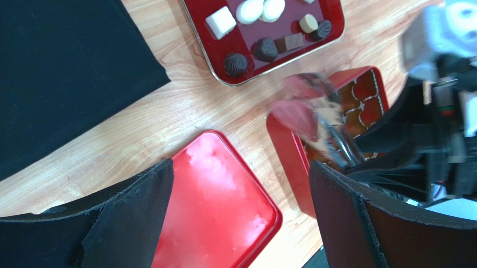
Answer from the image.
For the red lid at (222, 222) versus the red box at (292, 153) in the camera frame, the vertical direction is down.
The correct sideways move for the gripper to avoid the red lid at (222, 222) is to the right.
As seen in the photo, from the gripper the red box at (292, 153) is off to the right.
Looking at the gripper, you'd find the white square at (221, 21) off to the left in this shot.
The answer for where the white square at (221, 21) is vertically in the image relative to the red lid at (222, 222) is up.
